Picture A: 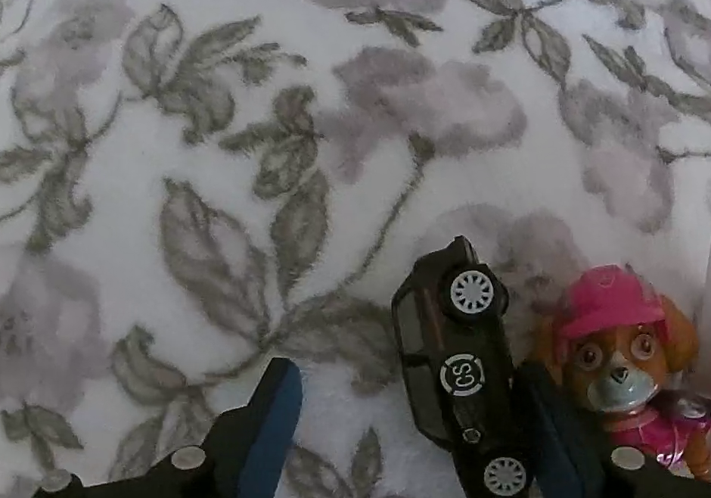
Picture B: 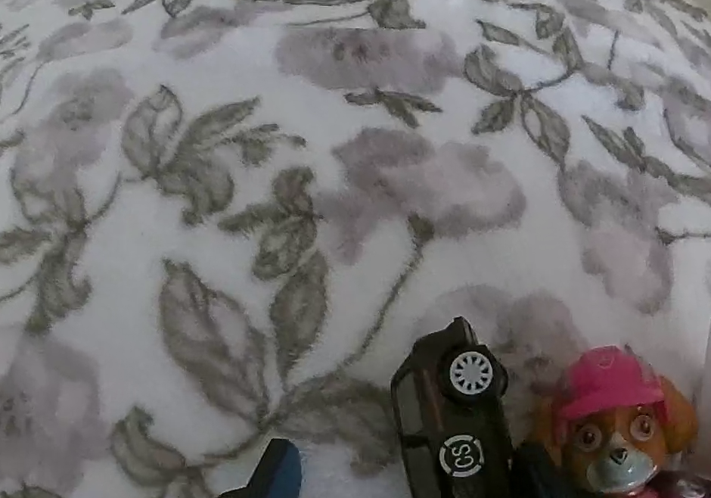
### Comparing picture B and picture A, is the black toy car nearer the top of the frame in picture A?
yes

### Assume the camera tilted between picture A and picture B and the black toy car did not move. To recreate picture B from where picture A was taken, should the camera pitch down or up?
up

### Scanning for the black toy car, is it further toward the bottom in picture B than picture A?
yes

